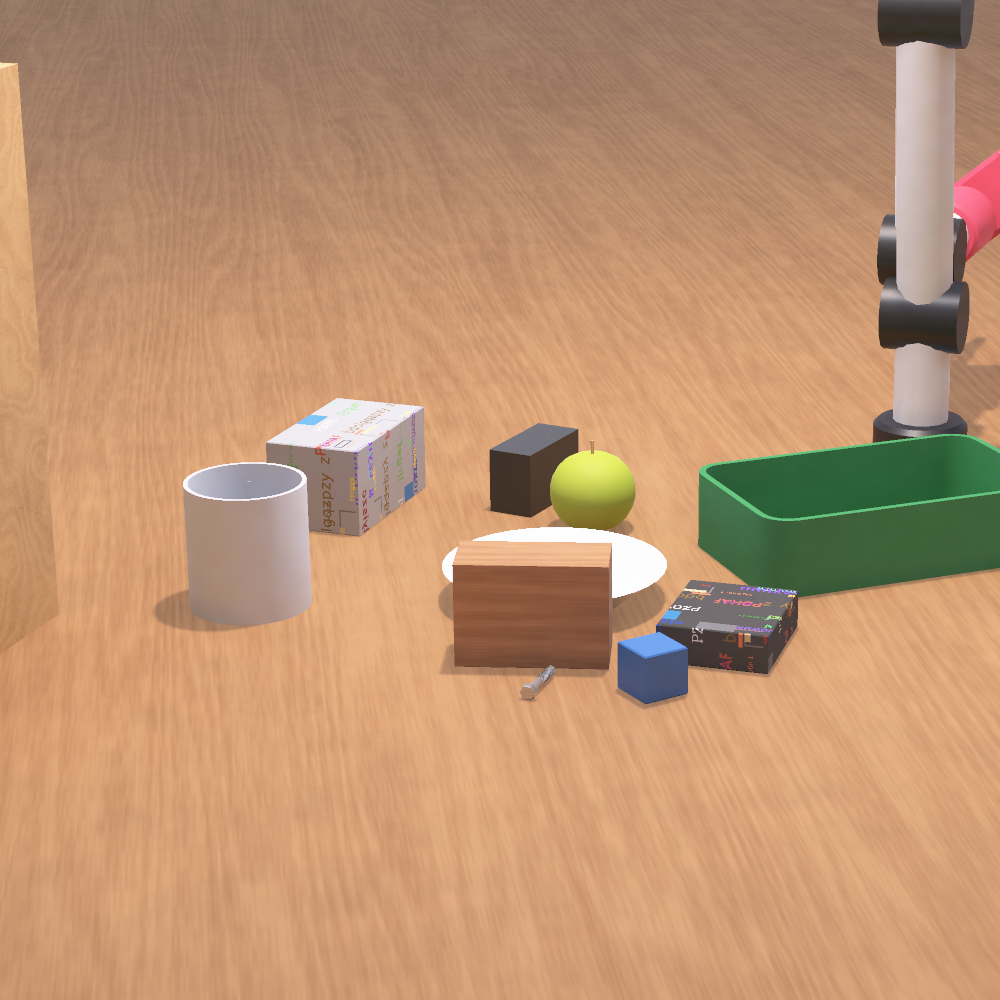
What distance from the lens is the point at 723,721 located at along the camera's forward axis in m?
1.557

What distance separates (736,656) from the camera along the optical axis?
1629mm

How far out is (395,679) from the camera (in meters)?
1.628

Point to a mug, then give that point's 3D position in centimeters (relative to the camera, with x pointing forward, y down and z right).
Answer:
(247, 543), at (170.4, 2.9, -16.8)

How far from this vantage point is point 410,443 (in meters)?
1.959

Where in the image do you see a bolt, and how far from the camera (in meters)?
(536, 684), 1.599 meters

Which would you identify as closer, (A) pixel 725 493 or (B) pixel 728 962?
(B) pixel 728 962

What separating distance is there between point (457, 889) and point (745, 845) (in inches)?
6.42

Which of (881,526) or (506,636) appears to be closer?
(506,636)

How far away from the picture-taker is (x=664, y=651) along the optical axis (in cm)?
158.1

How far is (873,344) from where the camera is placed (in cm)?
237.8

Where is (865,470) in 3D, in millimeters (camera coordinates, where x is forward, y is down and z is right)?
(1901, -22, 271)

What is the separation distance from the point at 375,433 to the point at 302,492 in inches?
7.72

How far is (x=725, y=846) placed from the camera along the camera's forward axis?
1396 mm

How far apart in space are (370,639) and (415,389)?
596mm

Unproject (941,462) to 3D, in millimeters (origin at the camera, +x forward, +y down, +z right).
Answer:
(1921, -28, 331)

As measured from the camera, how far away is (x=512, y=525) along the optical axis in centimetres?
190.8

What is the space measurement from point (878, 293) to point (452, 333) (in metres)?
0.443

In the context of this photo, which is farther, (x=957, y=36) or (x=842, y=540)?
(x=957, y=36)
